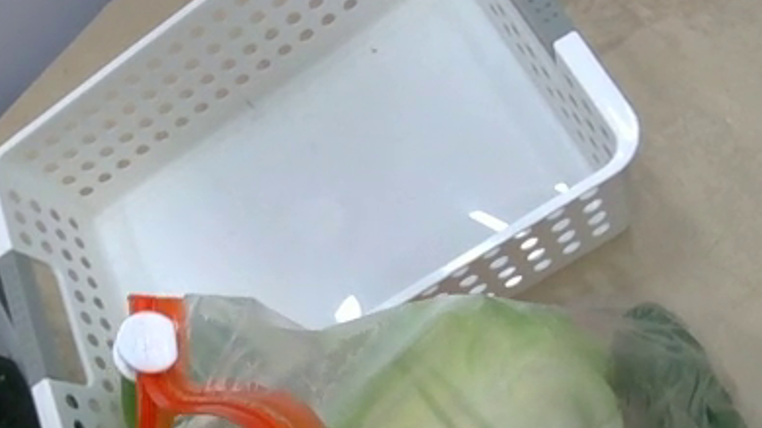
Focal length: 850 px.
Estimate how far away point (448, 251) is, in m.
0.432
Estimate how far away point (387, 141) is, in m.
0.466
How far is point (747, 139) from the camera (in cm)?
38.8
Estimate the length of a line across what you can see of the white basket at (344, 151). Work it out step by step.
True size: about 29.8 cm
Edges: (31, 377), (555, 7)
Size in the image = sqrt((555 - 31)^2 + (377 - 7)^2) = 641 px
